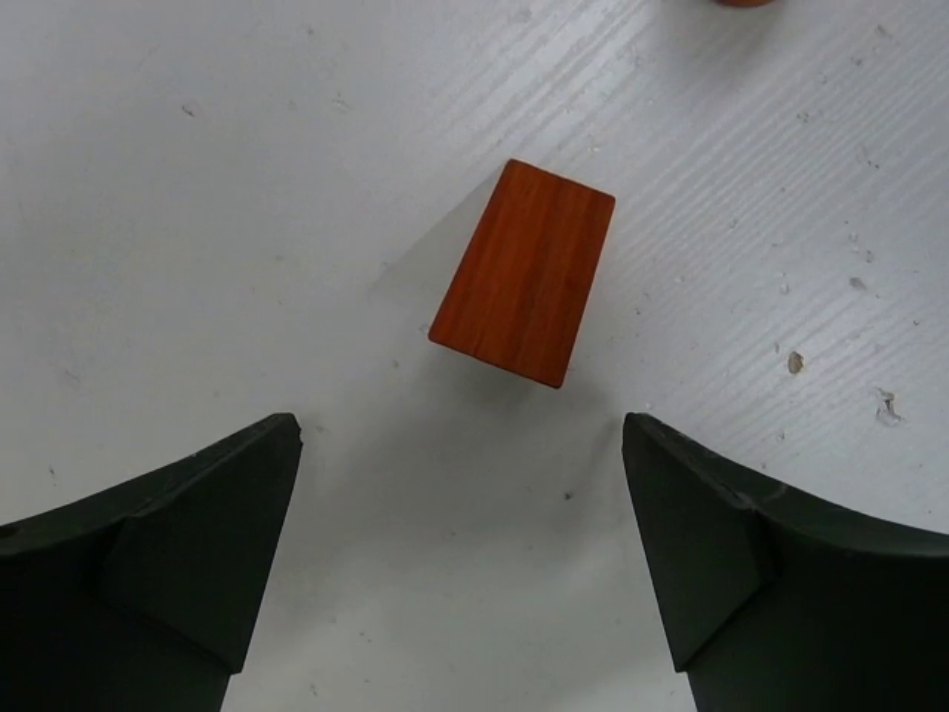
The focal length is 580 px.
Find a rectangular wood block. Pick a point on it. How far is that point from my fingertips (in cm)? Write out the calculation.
Where the fingertips would meet: pixel (455, 427), depth ≈ 14.9 cm
Rectangular wood block: pixel (515, 300), depth ≈ 12.5 cm
Ahead = object depth − fingertip depth = 12.5 − 14.9 = -2.4 cm
Right of the fingertips ≈ 1.4 cm
Down from the fingertips ≈ -3.0 cm
Distance = √(ahead² + right² + down²) = √((-2.4)² + 1.4² + (-3.0)²) = 4.1 cm
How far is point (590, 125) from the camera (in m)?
0.14
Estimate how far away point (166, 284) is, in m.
0.16
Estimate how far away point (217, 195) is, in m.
0.16
